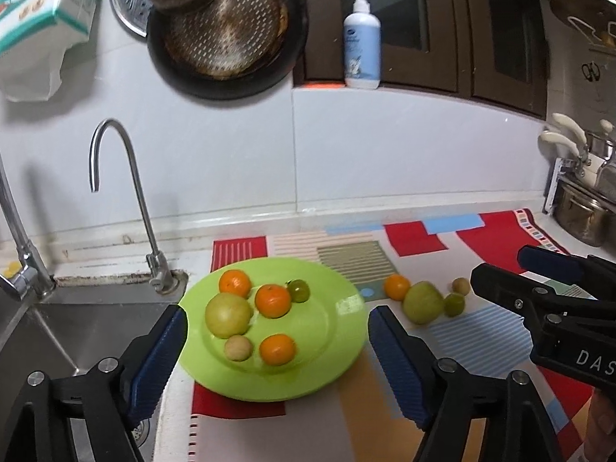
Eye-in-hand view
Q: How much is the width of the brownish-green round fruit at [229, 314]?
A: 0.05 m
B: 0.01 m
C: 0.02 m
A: A
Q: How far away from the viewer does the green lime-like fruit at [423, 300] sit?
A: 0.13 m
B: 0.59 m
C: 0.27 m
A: C
